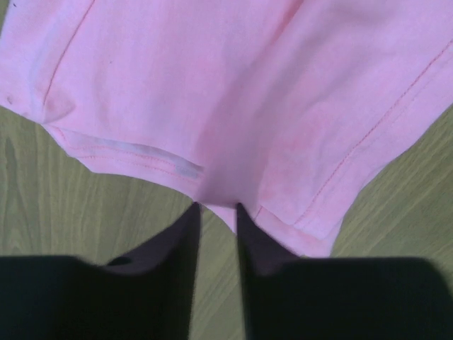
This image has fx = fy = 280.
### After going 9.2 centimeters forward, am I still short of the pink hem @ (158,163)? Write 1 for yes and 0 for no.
0

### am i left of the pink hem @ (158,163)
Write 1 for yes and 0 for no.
0

